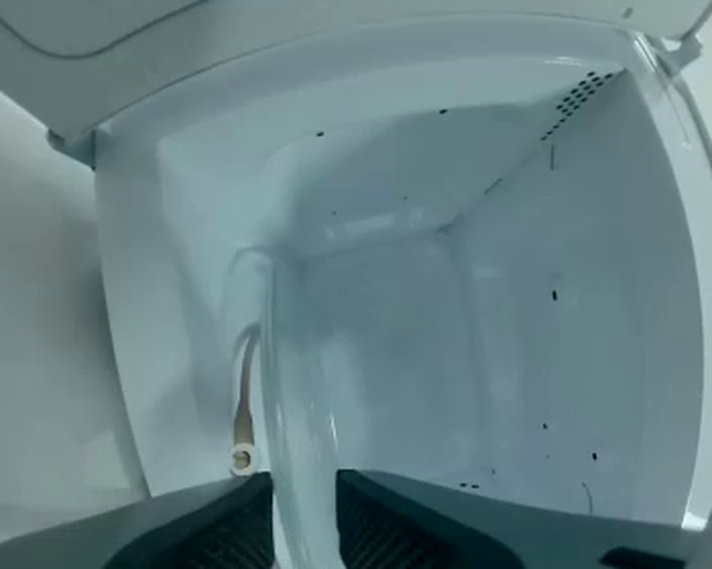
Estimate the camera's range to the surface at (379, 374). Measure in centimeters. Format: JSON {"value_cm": 32.8}
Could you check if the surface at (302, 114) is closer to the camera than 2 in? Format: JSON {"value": false}
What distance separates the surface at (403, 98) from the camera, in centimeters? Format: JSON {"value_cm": 11.9}
